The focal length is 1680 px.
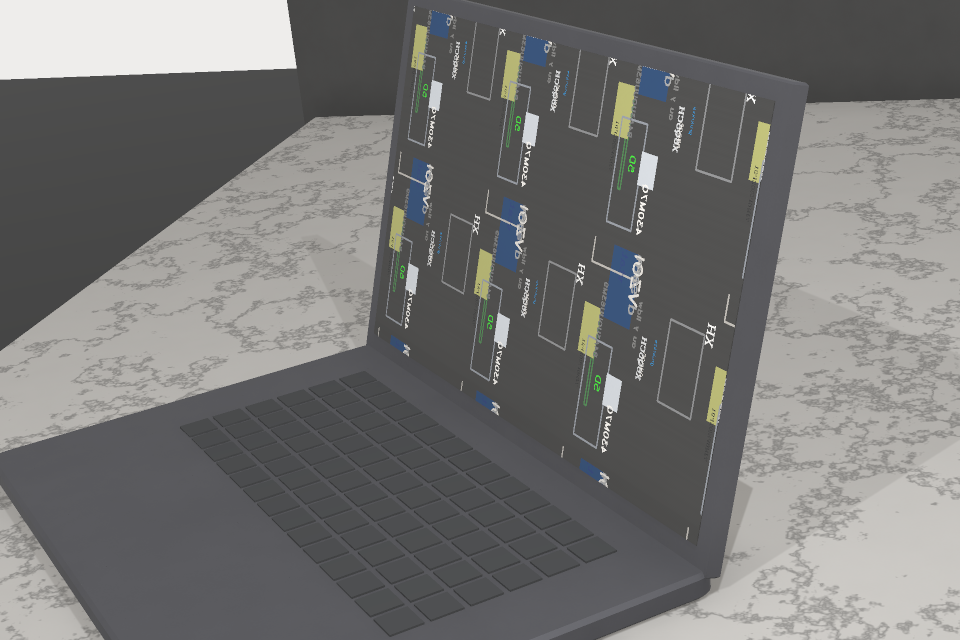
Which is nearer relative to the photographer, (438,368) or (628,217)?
(628,217)

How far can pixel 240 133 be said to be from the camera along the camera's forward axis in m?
4.606

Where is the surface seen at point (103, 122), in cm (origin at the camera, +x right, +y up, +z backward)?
(-109.4, 57.4, -489.5)

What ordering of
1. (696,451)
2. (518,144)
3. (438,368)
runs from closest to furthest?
(696,451), (518,144), (438,368)

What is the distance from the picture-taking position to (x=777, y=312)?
1.009 meters

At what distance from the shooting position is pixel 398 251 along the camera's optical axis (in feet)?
3.151

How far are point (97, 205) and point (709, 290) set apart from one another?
11.621 ft

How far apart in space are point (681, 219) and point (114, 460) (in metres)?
0.339

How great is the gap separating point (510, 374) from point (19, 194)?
3620 millimetres

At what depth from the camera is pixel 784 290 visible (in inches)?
40.99

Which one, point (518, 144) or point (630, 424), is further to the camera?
point (518, 144)

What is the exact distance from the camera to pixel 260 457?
0.864 metres

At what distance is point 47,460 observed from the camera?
89.0 centimetres

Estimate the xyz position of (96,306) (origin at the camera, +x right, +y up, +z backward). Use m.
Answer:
(-0.261, 0.009, -1.146)

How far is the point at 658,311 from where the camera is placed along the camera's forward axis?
74.1 centimetres

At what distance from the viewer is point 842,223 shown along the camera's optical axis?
3.760 feet

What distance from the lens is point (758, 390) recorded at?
0.908 meters

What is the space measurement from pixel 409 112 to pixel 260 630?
34.9cm

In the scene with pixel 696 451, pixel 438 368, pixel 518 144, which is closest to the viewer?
pixel 696 451

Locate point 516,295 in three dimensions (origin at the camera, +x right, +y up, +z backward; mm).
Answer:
(18, 12, -847)

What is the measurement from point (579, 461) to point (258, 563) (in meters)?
0.157

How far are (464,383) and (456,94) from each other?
154 mm

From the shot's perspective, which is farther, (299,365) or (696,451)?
(299,365)
